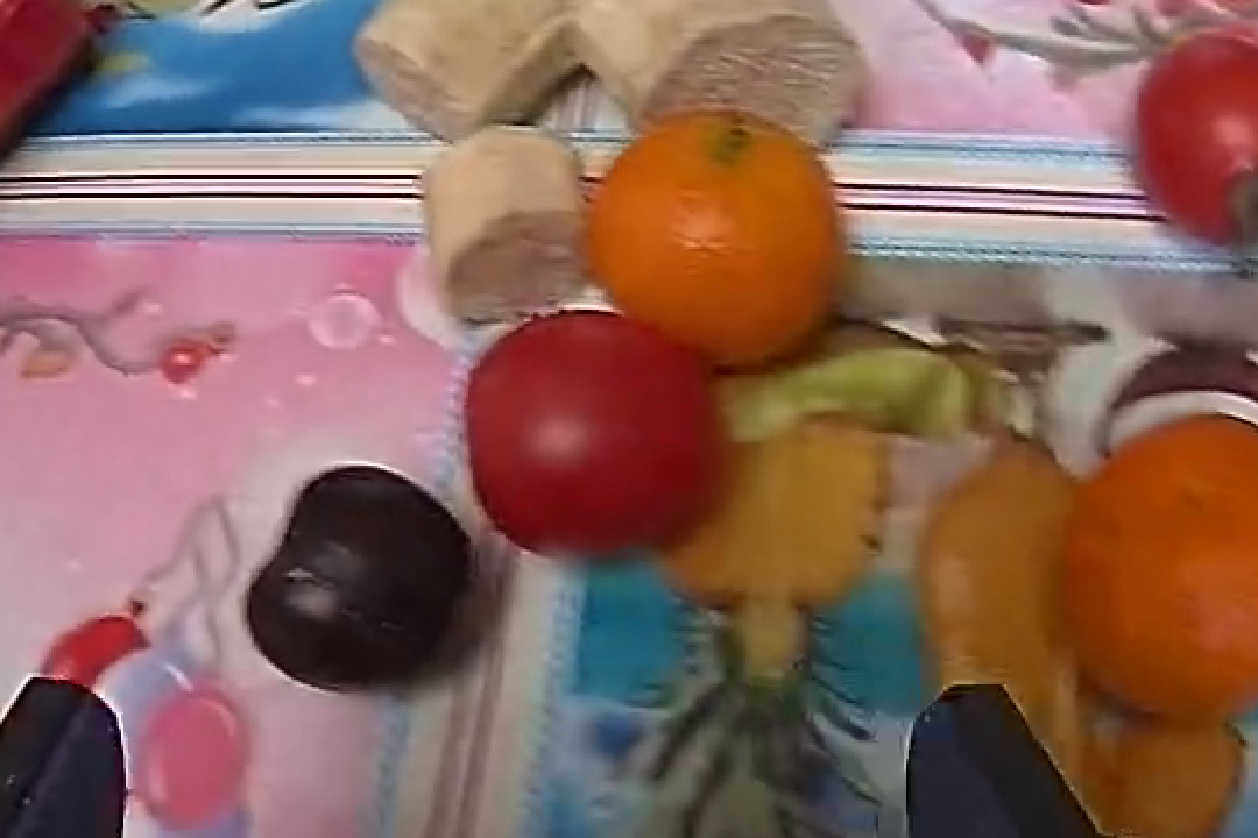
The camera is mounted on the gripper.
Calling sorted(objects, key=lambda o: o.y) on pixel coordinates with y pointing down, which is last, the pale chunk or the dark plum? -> the dark plum
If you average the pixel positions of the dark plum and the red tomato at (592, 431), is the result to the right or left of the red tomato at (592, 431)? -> left
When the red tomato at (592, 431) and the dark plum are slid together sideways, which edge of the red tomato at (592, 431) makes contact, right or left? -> left
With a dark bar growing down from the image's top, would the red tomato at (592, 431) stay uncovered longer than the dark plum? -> no
